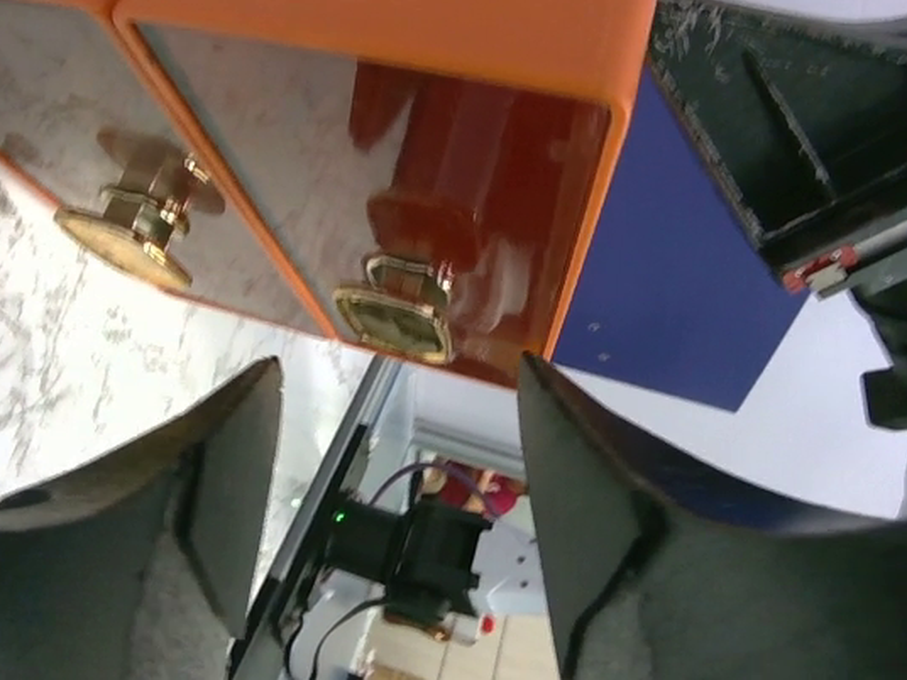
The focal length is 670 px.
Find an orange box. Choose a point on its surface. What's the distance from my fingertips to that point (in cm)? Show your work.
Where the fingertips would meet: pixel (397, 359), depth ≈ 14.9 cm
Orange box: pixel (400, 53), depth ≈ 8.5 cm
Ahead = object depth − fingertip depth = 8.5 − 14.9 = -6.4 cm
Right of the fingertips ≈ 0.1 cm
Down from the fingertips ≈ -4.7 cm
Total distance = √(ahead² + right² + down²) = √((-6.4)² + 0.1² + (-4.7)²) = 7.9 cm
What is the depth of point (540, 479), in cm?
10.6
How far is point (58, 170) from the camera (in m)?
0.16
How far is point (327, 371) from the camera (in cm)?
51.0
